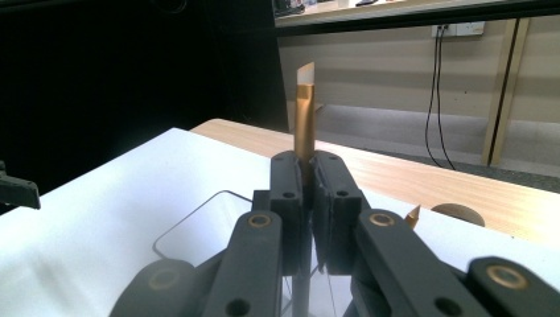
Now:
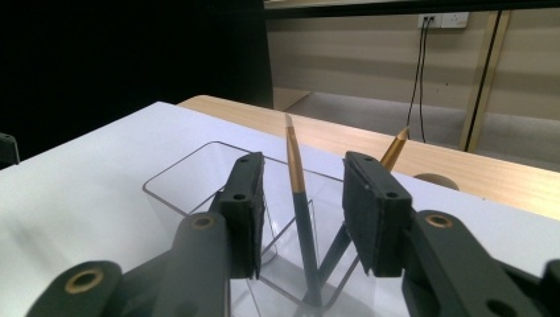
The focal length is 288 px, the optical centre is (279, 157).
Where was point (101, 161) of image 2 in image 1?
[118, 194]
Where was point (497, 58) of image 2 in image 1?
[518, 64]
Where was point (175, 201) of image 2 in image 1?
[185, 255]
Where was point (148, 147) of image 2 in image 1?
[163, 177]
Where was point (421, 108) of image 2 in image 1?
[440, 118]
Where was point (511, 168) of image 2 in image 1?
[541, 197]
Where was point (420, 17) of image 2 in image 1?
[434, 27]
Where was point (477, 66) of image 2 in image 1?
[497, 73]
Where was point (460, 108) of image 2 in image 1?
[481, 116]
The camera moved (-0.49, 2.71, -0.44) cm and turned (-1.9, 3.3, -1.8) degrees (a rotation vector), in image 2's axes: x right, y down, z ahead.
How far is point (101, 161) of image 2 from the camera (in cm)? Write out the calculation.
Match in image 1: (118, 194)
Lens distortion: small
Corrected for the turn = (118, 194) rotated by (1.9, -3.3, 1.8) degrees = (95, 180)
Shift in y = 180 − 161 = 19 px
Pixels from centre = 180 − 157 = 23 px
Depth = (focal length × move down − pixels from centre × move ahead) ÷ shift = (288 × 2.71 − 23 × (-0.44)) ÷ 19 = (780.48 − (-10.12)) ÷ 19 = 790.6 ÷ 19 = 41.6 cm
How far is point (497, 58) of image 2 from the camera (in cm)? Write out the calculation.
Match in image 1: (518, 64)
Lens distortion: small
Corrected for the turn = (518, 64) rotated by (1.9, -3.3, 1.8) degrees = (496, 65)
Shift in y = 65 − 58 = 7 px, too small to triangulate
Depth ≈ 108.8 cm
